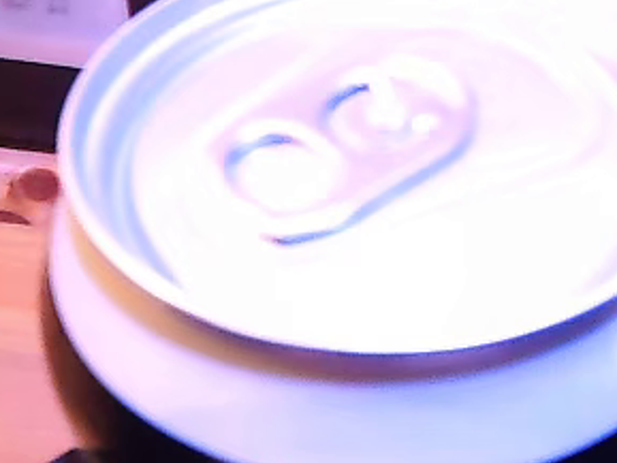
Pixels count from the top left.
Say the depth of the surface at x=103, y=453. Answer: 8.5 cm.
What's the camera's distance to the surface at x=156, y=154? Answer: 9.0 cm.
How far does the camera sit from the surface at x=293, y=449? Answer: 7.3 cm.
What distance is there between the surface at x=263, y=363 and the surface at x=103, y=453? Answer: 2.0 cm.
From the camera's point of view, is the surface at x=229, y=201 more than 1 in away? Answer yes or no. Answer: Yes.
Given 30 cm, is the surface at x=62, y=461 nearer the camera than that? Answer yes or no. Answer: Yes.
